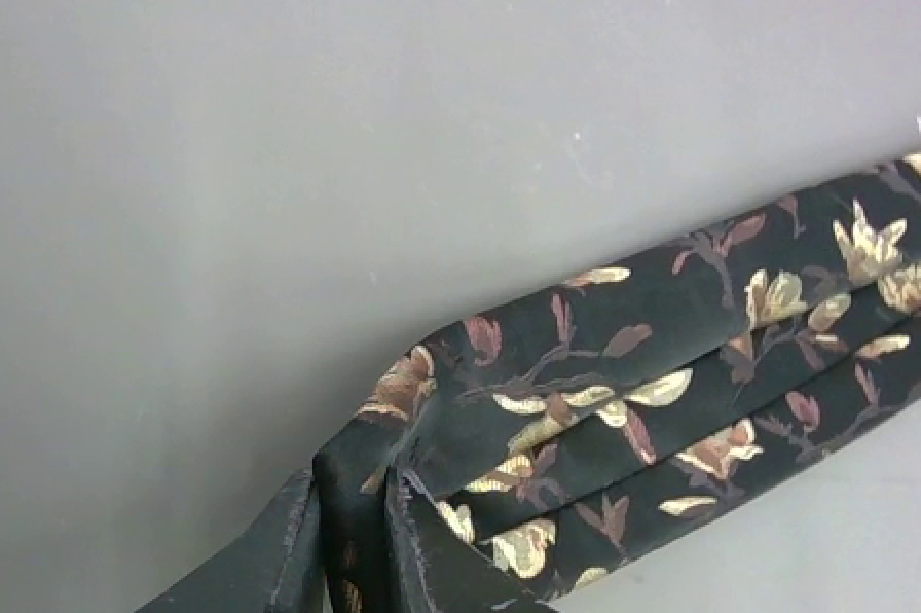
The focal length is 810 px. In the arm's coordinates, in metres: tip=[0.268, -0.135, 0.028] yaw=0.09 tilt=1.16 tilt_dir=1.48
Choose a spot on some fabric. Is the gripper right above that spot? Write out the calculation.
Fabric: at (595, 416)
Spot straight below the gripper: (352, 489)
Offset right in the image ≈ 0.063 m
Offset up in the image ≈ 0.020 m
Image right, in the arm's axes = (cos(yaw), sin(yaw)) = (cos(0.09), sin(0.09)) = (0.996, 0.090)
Image up, in the arm's axes = (-sin(yaw), cos(yaw)) = (-0.090, 0.996)
Move = offset right × image right + offset up × image up = 0.063 × (0.996, 0.090) + 0.020 × (-0.090, 0.996) = (0.061, 0.026) m
Target = tip + move = (0.268, -0.135) + (0.061, 0.026) = (0.329, -0.109) m
Length of the move = √(0.061² + 0.026²) = 0.066 m
Lined up (within 0.02 m)? 0.066 ≥ 0.02, so no
